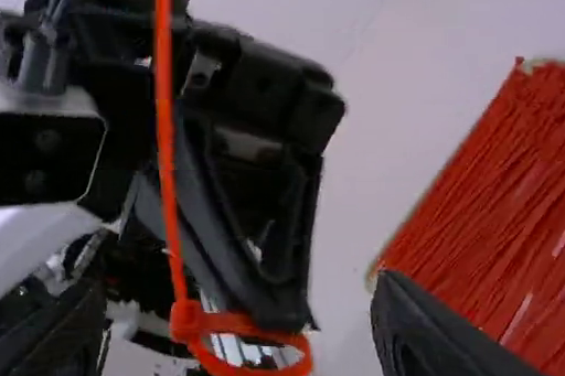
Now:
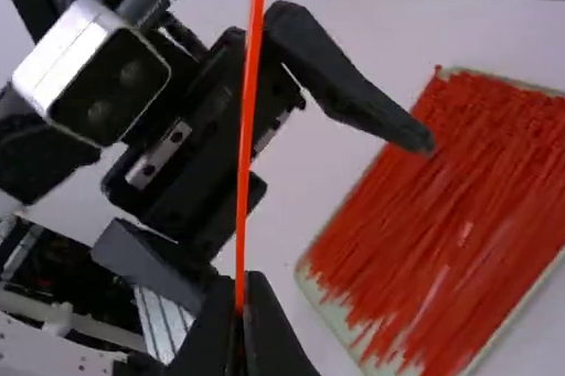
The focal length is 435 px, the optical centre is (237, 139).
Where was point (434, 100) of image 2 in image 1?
[516, 97]
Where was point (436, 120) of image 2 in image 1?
[519, 119]
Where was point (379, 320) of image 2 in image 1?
hidden
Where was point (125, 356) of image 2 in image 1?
[197, 364]
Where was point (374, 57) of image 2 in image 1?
[444, 51]
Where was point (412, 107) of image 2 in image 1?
[490, 106]
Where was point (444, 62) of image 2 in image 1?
[527, 54]
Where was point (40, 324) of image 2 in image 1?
[109, 323]
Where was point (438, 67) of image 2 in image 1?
[520, 60]
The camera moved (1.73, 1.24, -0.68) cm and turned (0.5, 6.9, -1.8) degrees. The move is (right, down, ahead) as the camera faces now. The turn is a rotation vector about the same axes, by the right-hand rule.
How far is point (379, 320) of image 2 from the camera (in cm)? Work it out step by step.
Match in image 1: hidden, so can't triangulate
Estimated depth ≈ 49.5 cm
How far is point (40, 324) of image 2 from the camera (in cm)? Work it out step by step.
Match in image 1: (109, 323)
Lens distortion: small
With the camera's turn undone = (109, 323) rotated by (-0.5, -6.9, 1.8) degrees = (43, 331)
Disparity in y = 331 − 324 = 7 px, too small to triangulate
Estimated depth ≈ 117.9 cm
